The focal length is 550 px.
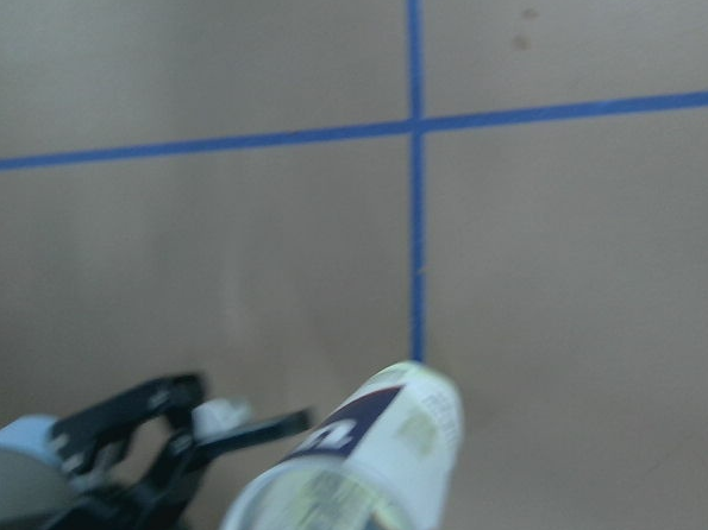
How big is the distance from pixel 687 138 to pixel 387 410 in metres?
0.27

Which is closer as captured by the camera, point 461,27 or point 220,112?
point 461,27

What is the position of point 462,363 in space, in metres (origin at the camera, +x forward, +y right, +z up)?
(0.389, 0.077, -0.070)

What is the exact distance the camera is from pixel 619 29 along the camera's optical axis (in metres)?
0.36

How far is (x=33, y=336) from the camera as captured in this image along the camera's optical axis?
48.2cm

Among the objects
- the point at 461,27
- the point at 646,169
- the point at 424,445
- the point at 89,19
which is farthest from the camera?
the point at 89,19

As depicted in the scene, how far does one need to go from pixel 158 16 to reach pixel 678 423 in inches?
19.32

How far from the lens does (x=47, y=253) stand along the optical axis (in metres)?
0.48

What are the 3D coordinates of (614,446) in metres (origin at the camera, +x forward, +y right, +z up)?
(0.365, 0.173, -0.121)

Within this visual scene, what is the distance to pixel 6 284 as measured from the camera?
48.9cm

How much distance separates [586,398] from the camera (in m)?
0.37

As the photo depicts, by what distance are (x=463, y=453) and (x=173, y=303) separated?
0.25 meters

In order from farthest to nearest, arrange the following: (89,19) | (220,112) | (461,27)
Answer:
(89,19), (220,112), (461,27)

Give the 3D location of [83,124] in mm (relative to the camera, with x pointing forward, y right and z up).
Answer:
(467, -230, 120)

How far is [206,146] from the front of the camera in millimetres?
439

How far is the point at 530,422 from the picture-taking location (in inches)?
14.88

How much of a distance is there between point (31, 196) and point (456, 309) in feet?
1.24

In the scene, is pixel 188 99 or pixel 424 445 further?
pixel 188 99

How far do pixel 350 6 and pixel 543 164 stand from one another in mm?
184

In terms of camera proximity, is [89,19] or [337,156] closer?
[337,156]

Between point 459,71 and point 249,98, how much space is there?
0.533ft

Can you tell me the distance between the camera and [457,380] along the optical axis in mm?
390

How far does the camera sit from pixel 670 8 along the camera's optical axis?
0.35 meters
